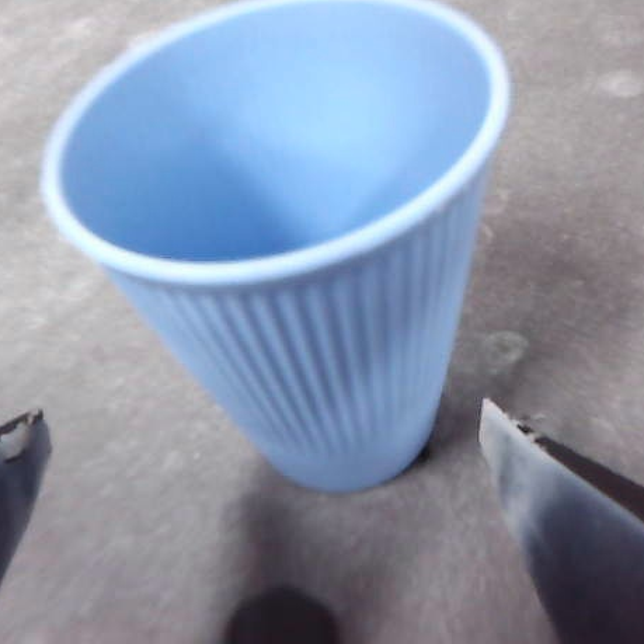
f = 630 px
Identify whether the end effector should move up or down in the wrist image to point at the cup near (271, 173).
up
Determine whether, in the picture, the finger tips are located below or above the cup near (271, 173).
below
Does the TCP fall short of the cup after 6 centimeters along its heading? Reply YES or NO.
NO
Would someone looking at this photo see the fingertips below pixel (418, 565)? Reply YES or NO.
NO
